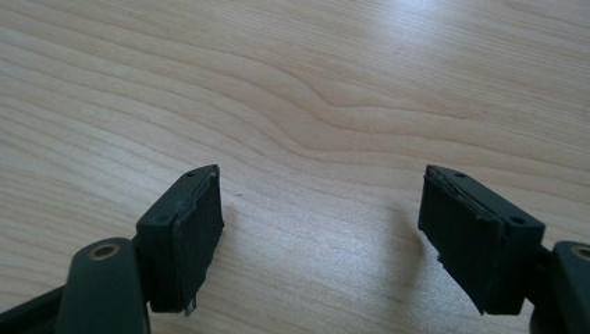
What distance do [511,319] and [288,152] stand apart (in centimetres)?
9.0

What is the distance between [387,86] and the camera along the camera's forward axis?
0.140 metres

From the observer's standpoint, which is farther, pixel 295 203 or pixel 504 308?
pixel 295 203

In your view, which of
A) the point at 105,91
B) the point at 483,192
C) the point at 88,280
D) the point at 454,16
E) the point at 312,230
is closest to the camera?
the point at 88,280

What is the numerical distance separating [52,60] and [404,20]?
17.8 cm

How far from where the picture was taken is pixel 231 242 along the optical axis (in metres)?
0.106

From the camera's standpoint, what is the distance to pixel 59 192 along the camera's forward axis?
11.3cm

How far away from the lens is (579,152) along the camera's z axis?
0.127m

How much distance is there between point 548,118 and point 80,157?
7.90 inches

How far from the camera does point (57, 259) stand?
102mm

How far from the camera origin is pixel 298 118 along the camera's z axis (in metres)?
0.131

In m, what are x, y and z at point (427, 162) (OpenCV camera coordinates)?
(0.054, -0.002, 0.123)

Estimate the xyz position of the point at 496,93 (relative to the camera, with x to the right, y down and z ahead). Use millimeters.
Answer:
(94, -34, 140)

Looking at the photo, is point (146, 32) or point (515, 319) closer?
point (515, 319)

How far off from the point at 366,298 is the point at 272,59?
112 mm

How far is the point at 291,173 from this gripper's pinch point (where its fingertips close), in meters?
0.013

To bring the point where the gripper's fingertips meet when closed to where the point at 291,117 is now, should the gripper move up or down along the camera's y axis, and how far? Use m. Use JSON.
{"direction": "up", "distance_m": 0.028}

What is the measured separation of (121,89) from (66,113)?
2.4cm

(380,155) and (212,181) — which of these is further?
(380,155)

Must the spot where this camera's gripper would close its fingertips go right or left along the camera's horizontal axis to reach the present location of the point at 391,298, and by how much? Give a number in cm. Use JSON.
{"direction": "right", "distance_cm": 2.3}

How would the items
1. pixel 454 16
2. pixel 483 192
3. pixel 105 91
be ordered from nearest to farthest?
pixel 483 192 → pixel 105 91 → pixel 454 16

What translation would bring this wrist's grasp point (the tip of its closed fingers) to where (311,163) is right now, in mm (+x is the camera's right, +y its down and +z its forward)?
(-2, -8, 9)

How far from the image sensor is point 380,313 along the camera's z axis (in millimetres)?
97

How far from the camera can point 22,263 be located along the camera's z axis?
0.332ft

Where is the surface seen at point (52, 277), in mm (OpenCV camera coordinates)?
(-80, 37, 99)

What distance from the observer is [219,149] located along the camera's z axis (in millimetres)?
123

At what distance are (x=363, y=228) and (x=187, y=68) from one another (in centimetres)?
10.7
